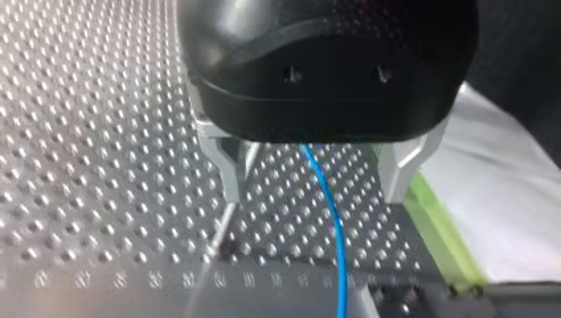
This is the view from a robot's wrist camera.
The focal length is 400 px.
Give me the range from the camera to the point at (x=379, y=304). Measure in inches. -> 11.4 in
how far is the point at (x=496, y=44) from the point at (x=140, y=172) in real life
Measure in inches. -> 28.1 in
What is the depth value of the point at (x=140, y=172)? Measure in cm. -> 30.2 cm
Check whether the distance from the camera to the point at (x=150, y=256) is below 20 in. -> yes
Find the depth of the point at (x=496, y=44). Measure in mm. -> 750 mm
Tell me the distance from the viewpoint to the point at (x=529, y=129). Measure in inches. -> 28.2 in
